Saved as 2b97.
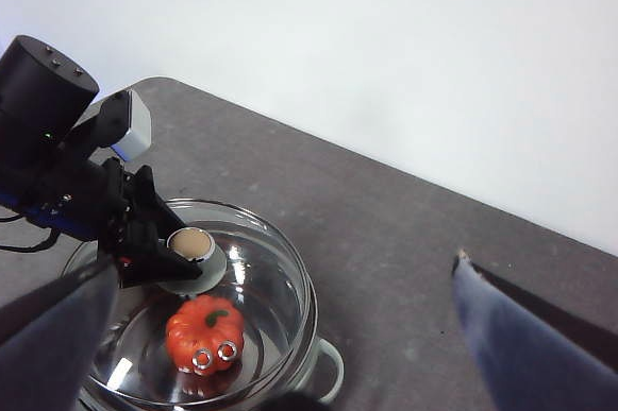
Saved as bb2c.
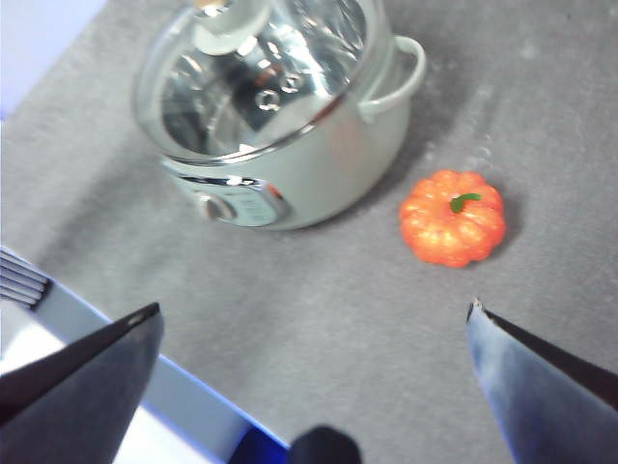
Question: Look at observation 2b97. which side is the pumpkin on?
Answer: left

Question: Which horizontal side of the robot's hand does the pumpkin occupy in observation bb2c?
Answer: right

